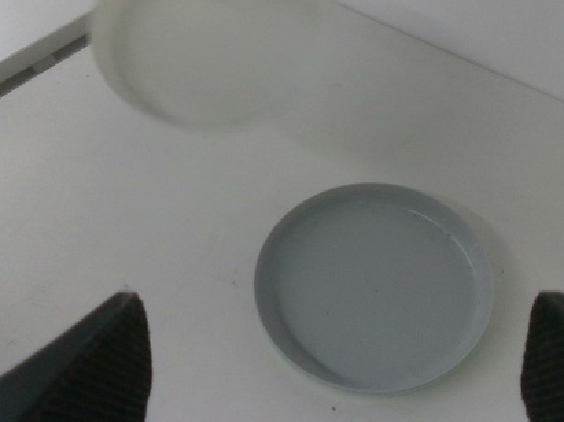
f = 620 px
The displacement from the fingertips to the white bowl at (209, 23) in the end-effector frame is 8.2cm to the left, 1.8cm up and 40.0cm forward.
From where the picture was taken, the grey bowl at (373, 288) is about 48.9cm away.
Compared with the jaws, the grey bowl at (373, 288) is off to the right.
